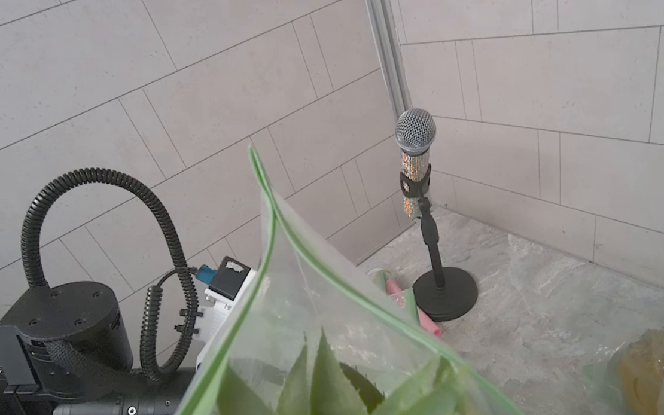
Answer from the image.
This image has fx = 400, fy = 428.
<question>distance from camera to pixel (617, 253) (inches)?</question>
<answer>23.2 in</answer>
<question>Pixel (499, 265) — depth (inches)?</question>
<answer>27.3 in</answer>
<question>How far into the scene is pixel (380, 212), counting from the camera (inches)?</question>
<answer>37.2 in</answer>
<question>distance pixel (246, 182) and pixel (380, 212)
Give it in inches.</question>
<answer>12.9 in</answer>
